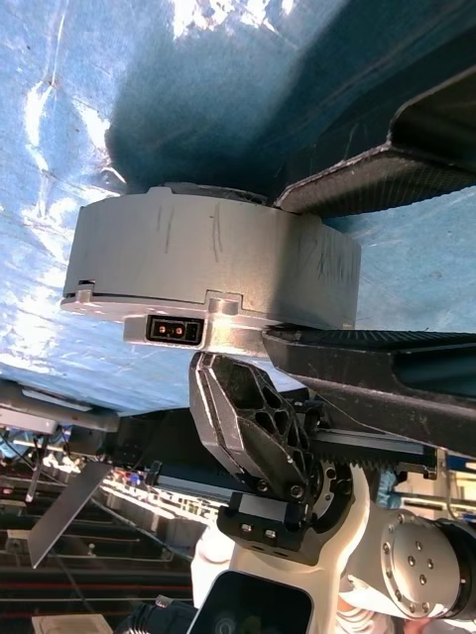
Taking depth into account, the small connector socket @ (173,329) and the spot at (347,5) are seven centimetres apart.
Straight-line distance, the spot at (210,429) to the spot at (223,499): five centimetres.
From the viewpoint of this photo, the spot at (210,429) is thirteen centimetres away.
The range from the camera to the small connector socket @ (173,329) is nine centimetres.
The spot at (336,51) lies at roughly eight centimetres from the camera.
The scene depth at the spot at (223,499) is fifteen centimetres.
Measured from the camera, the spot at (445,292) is fourteen centimetres away.
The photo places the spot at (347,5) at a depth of seven centimetres.
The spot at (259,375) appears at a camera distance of thirteen centimetres.
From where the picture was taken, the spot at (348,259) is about ten centimetres away.
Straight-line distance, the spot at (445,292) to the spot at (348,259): six centimetres.
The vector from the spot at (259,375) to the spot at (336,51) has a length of nine centimetres.
